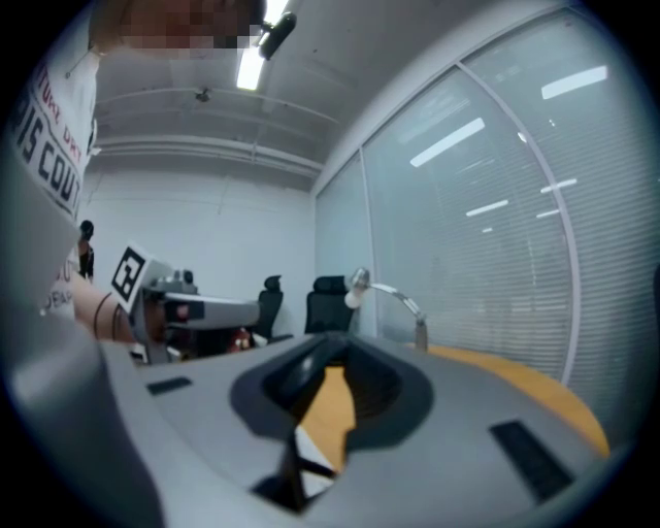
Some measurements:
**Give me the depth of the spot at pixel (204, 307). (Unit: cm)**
It's 12.4 cm away.

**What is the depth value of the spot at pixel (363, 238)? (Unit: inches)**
Looks like 49.8 in.

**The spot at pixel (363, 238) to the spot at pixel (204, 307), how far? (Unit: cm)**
approx 122.0 cm

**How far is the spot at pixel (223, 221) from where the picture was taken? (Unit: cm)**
It's 180.7 cm away.

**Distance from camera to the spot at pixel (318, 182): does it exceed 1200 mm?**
yes

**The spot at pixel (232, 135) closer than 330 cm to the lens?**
yes

